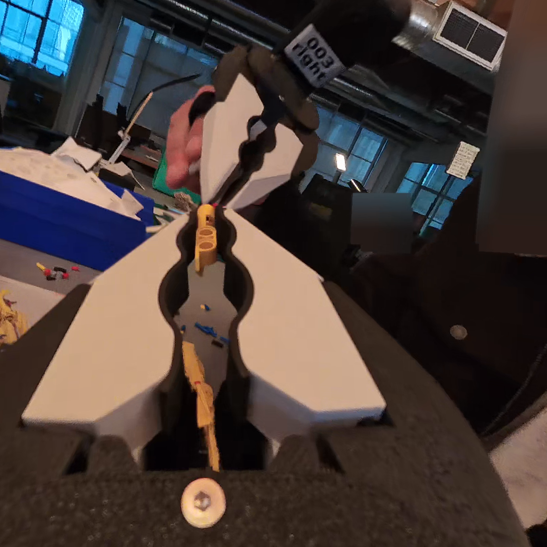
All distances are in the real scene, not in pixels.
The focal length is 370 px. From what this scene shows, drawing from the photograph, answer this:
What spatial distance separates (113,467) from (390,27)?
26.4cm

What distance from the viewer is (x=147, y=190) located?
4.547ft

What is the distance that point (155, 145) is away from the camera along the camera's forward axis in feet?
14.082

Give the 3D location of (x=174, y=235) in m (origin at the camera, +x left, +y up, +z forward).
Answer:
(0.032, 0.012, 0.110)

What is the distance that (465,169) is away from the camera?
3.991 m

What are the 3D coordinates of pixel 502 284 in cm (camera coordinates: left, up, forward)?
(-23.3, -0.7, 44.2)

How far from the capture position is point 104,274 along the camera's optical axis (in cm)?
9.2

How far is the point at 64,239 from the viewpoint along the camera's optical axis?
0.502 meters

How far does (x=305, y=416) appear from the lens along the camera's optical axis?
0.225 ft

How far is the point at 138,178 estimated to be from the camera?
5.014ft

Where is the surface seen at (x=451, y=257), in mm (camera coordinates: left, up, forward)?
(-205, 24, 487)

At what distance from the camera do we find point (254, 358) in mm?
77

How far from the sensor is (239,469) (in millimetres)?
326
